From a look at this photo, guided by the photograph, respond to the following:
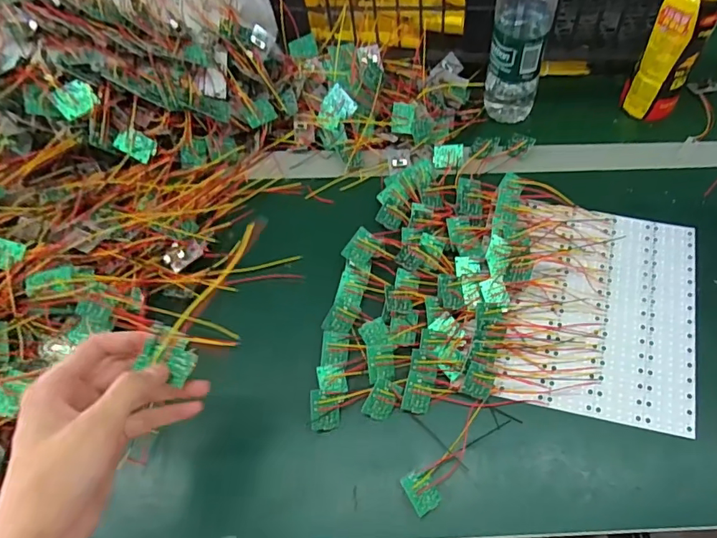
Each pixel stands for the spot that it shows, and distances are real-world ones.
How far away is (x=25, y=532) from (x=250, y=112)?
1.526 feet

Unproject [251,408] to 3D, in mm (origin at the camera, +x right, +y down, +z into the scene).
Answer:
(-104, 143, 500)

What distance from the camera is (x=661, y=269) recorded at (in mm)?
471

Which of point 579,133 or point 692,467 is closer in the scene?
point 692,467

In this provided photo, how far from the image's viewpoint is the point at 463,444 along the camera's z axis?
1.333 ft

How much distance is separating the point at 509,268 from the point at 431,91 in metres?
0.253

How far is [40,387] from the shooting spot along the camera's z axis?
33.4cm

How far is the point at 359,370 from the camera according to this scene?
1.495 feet

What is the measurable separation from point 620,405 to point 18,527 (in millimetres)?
447

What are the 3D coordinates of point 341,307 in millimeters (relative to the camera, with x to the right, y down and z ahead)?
(-13, 40, 486)

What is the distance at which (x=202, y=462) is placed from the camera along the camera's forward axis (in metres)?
0.467

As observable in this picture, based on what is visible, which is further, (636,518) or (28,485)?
(636,518)

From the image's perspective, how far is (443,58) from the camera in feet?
2.120

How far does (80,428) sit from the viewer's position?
1.023ft

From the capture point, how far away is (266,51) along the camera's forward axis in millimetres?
664

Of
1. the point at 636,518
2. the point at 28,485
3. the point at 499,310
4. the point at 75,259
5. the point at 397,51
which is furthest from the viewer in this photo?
the point at 397,51

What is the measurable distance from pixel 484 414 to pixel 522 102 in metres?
0.414

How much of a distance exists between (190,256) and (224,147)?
0.153 metres

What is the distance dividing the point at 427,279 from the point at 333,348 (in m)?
0.120

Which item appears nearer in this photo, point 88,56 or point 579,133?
point 88,56

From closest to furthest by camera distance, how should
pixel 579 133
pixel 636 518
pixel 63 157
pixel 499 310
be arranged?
pixel 636 518 → pixel 499 310 → pixel 63 157 → pixel 579 133

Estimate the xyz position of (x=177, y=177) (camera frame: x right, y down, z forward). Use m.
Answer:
(-0.193, -0.098, 0.587)

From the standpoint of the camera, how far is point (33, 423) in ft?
1.035
